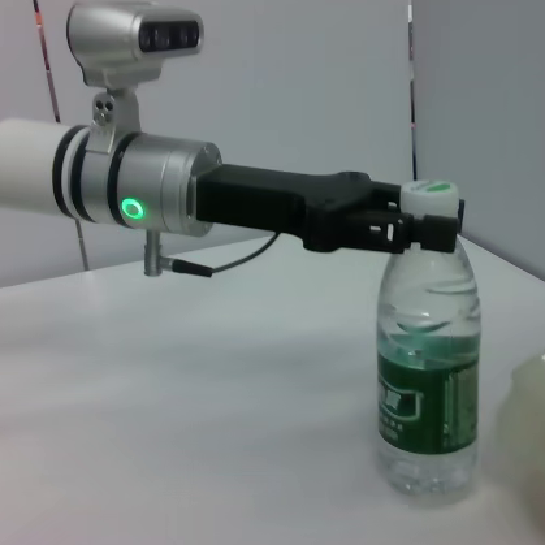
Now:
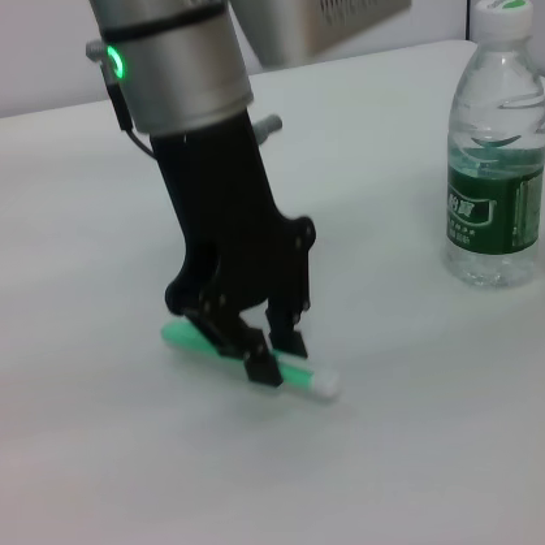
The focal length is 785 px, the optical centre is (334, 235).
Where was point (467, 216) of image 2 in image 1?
[394, 408]
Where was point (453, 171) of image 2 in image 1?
[380, 356]
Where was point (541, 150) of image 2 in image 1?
[474, 338]
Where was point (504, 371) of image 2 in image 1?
out of view
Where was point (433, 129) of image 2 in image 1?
[377, 301]
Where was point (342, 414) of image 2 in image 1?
out of view
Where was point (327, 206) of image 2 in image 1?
[252, 383]
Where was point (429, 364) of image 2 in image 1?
out of view
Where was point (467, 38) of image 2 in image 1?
hidden
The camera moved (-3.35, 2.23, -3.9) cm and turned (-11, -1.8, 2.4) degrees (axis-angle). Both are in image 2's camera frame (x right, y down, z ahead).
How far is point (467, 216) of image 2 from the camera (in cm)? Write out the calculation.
In image 1: (394, 408)
Lens distortion: small
With the camera's turn undone = (394, 408) rotated by (11, 1.8, -2.4) degrees = (421, 252)
Disparity in x = 421 - 467 = -46 px
Pixels from centre = 421 - 334 = 87 px
Depth = (focal length * move right - pixels from centre * move ahead) / disparity = (785 * (-3.35) - 87 * (-3.9)) / (-46) = (-2629.75 - (-339.3)) / (-46) = -2290.45 / (-46) = 49.8 cm
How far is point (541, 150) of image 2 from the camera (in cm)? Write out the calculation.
In image 1: (474, 338)
Lens distortion: small
With the camera's turn undone = (474, 338) rotated by (11, 1.8, -2.4) degrees = (500, 180)
Disparity in x = 500 - 541 = -41 px
Pixels from centre = 500 - 334 = 166 px
Depth = (focal length * move right - pixels from centre * move ahead) / disparity = (785 * (-3.35) - 166 * (-3.9)) / (-41) = (-2629.75 - (-647.4)) / (-41) = -1982.35 / (-41) = 48.3 cm
